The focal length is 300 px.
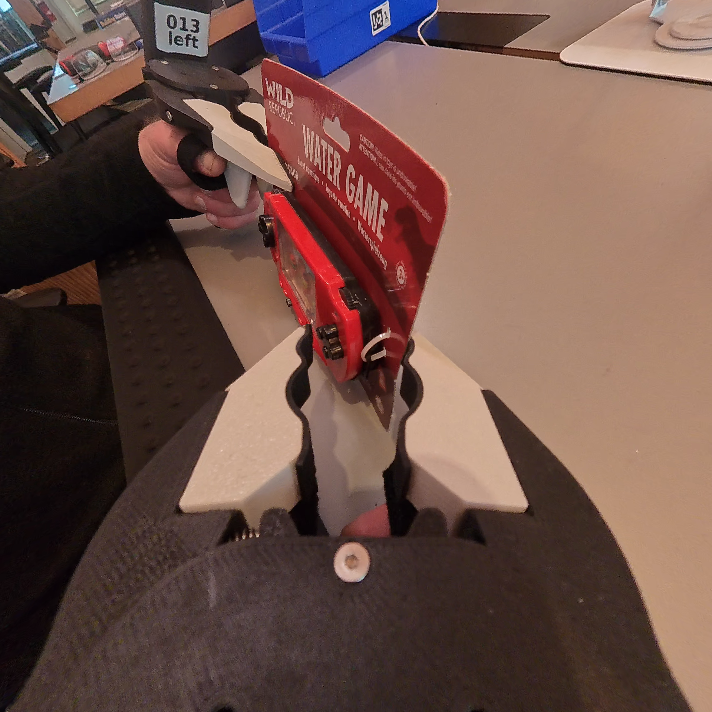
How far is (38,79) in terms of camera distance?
1900 millimetres

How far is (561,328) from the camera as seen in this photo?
196 millimetres

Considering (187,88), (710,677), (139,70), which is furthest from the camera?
(139,70)

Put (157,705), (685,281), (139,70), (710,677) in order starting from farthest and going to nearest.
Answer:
(139,70) → (685,281) → (710,677) → (157,705)

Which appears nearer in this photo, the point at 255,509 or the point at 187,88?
the point at 255,509

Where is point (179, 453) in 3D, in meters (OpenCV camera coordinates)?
(-0.043, 0.024, 0.072)

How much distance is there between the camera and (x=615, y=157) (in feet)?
0.852

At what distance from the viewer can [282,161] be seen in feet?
0.692

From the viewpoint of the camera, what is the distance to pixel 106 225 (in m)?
0.324

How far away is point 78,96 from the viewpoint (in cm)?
58.0

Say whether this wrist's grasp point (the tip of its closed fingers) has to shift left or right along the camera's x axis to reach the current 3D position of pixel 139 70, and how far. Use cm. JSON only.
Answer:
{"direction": "left", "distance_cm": 43.1}

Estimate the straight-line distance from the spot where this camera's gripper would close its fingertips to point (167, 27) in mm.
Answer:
284

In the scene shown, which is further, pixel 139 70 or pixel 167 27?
pixel 139 70

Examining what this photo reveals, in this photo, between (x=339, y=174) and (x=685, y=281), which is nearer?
(x=339, y=174)

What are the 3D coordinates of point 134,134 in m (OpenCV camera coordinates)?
(-0.209, -0.209, 0.282)

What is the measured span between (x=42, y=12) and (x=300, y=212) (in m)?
5.419

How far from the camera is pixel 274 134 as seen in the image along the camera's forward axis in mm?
205

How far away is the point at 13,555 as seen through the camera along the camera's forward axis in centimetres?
21.0

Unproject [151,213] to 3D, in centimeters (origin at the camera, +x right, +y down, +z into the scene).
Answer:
(-22.3, -15.5, 32.6)

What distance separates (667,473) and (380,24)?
0.761 m

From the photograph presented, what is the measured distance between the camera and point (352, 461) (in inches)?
7.39

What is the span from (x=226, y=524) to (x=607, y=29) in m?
0.624

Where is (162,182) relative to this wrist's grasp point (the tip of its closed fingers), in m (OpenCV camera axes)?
(-0.187, -0.153, 0.136)

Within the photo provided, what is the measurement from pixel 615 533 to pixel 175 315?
0.337m

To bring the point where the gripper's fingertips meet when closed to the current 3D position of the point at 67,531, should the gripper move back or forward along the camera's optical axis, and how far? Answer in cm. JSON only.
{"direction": "forward", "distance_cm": 8.1}

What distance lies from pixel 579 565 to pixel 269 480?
6.1cm

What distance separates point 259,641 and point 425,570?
0.086 feet
